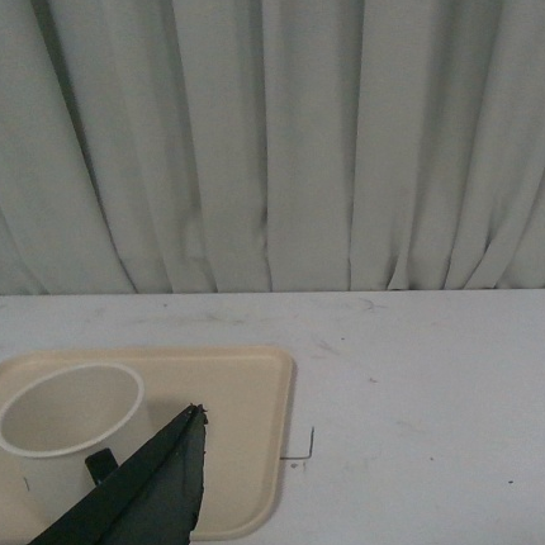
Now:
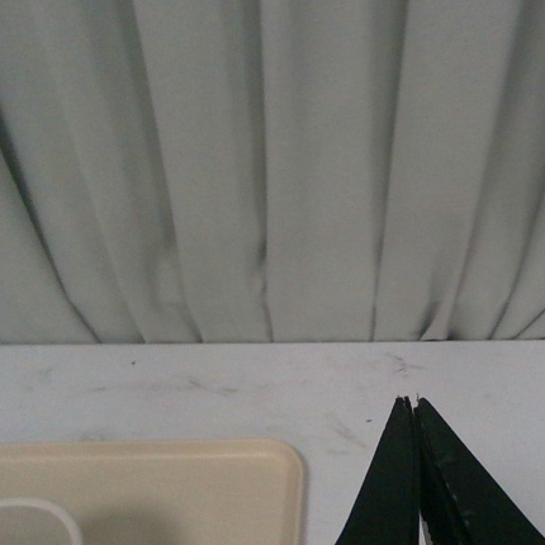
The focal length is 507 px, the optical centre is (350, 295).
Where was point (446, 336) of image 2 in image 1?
[407, 286]
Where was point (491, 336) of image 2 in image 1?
[442, 286]
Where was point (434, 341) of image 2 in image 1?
[397, 290]
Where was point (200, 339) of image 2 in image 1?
[216, 289]
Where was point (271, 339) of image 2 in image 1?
[271, 289]
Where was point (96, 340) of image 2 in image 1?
[135, 291]
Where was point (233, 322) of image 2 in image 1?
[242, 273]
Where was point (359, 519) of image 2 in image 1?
on the gripper
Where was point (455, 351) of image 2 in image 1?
[412, 296]
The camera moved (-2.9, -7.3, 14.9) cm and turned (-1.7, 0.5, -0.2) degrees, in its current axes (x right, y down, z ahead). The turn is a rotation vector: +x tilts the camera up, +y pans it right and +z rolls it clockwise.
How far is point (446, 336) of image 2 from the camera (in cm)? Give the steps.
Match in image 1: (407, 286)
Lens distortion: small
Corrected for the turn = (407, 286) rotated by (1.7, -0.5, 0.2) degrees = (403, 271)
Shift in y = 271 - 336 = -65 px
Pixels from centre = 271 - 295 = -24 px
Depth = (focal length * move down - pixels from centre * move ahead) / shift = (507 * (-7.3) - (-24) * 14.9) / (-65) = (-3701.1 - (-357.6)) / (-65) = -3343.5 / (-65) = 51.4 cm
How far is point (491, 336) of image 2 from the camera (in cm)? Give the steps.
Match in image 1: (442, 286)
Lens distortion: small
Corrected for the turn = (442, 286) rotated by (1.7, -0.5, 0.2) degrees = (438, 271)
Shift in y = 271 - 336 = -65 px
Pixels from centre = 271 - 295 = -24 px
Depth = (focal length * move down - pixels from centre * move ahead) / shift = (507 * (-7.3) - (-24) * 14.9) / (-65) = (-3701.1 - (-357.6)) / (-65) = -3343.5 / (-65) = 51.4 cm
